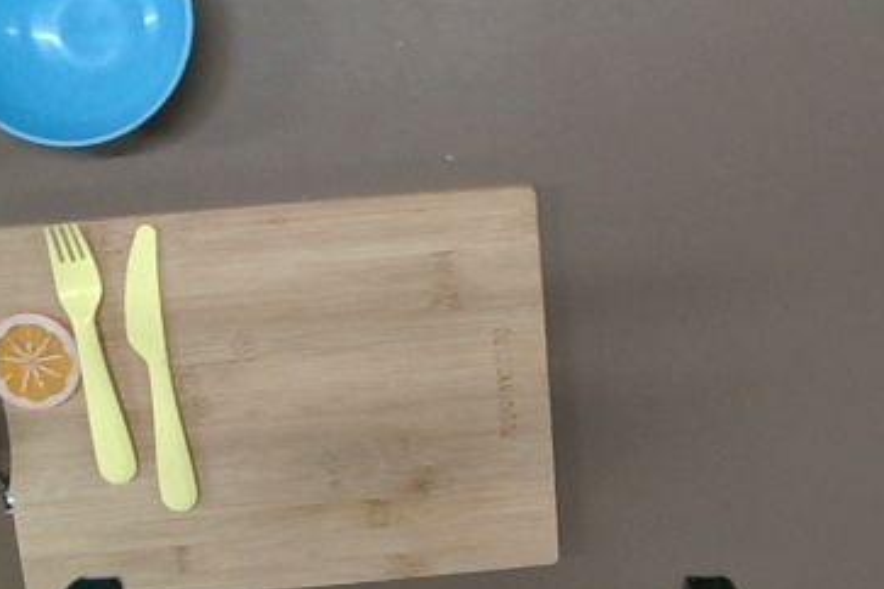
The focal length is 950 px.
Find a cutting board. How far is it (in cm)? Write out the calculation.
Pixel: (276, 390)
Endpoints: (5, 420), (546, 374)
Apparent size = sqrt((546 - 5)^2 + (420 - 374)^2) = 543 px
Actual size ≈ 32.3 cm
Distance from the camera = focal length * actual size / apparent size = 950 * 32.3 / 543 = 56.5 cm
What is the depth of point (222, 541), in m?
0.58
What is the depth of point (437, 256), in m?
0.56
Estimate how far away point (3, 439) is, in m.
0.57
